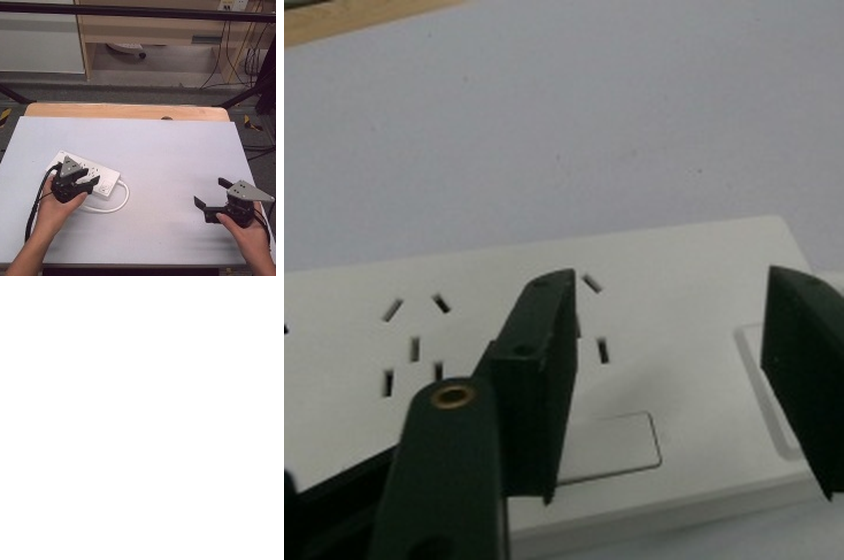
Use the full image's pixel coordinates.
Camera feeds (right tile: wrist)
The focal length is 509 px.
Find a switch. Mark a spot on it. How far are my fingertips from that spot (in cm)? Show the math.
Where the fingertips would meet: at (663, 314), depth ≈ 11.4 cm
Switch: at (609, 446), depth ≈ 12.3 cm
Forward = object depth − fingertip depth = 12.3 − 11.4 = 0.9 cm
Right of the fingertips ≈ -1.2 cm
Down from the fingertips ≈ 3.3 cm
Straight-line distance = √(forward² + right² + down²) = √(0.9² + (-1.2)² + 3.3²) = 3.6 cm
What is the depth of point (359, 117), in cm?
23.8
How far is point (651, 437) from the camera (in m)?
0.124
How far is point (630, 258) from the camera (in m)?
0.160
